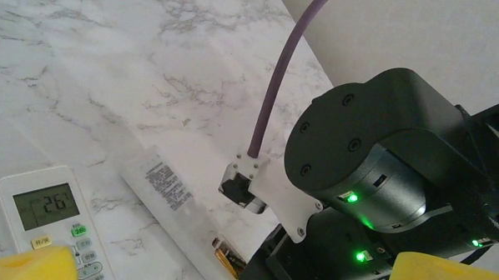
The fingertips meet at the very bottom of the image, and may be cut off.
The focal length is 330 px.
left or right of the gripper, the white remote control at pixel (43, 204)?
Left

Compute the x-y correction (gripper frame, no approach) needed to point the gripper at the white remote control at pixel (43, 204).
13.9 cm to the left, 6.8 cm down

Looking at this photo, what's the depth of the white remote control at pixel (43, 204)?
23.5 cm

